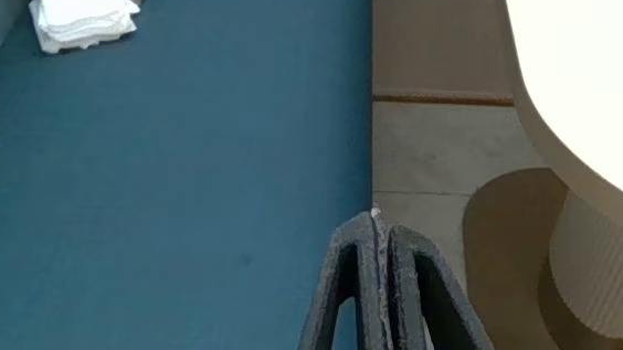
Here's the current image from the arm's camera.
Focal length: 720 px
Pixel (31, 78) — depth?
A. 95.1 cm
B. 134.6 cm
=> A. 95.1 cm
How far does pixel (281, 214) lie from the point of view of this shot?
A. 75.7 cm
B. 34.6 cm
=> A. 75.7 cm
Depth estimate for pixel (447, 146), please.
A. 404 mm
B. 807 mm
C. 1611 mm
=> C. 1611 mm
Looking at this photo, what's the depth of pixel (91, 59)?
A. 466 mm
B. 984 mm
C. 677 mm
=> B. 984 mm
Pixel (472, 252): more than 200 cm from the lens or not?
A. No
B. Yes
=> A. No
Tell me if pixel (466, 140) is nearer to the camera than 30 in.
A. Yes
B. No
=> B. No
